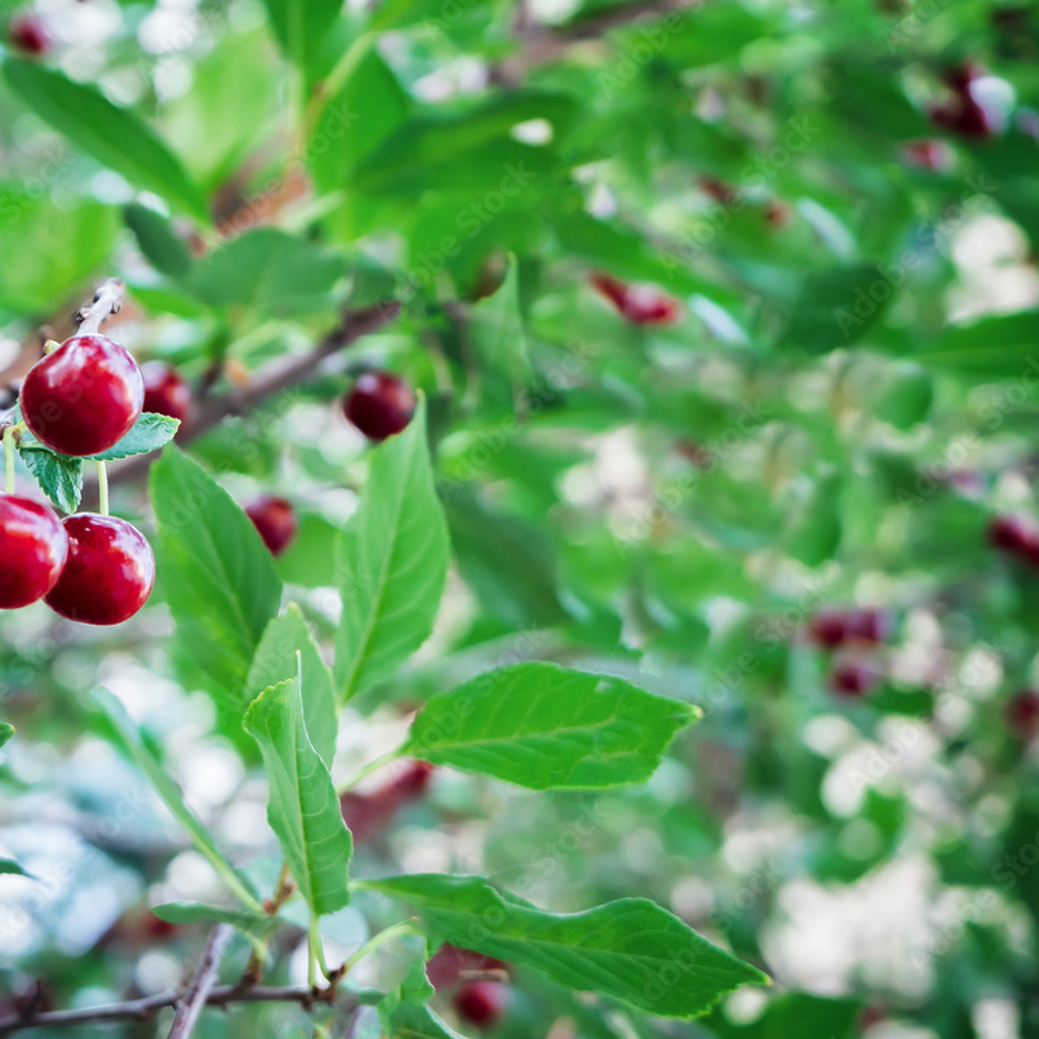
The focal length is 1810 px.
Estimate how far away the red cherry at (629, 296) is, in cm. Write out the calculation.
Opposite edges: (590, 282), (680, 308)
True size ≈ 2.5 cm
Size in pixels = √((680 − 590)² + (308 − 282)²) = 94 px
Depth = focal length × true size / size in pixels = 1810 × 2.5 / 94 = 48.1 cm
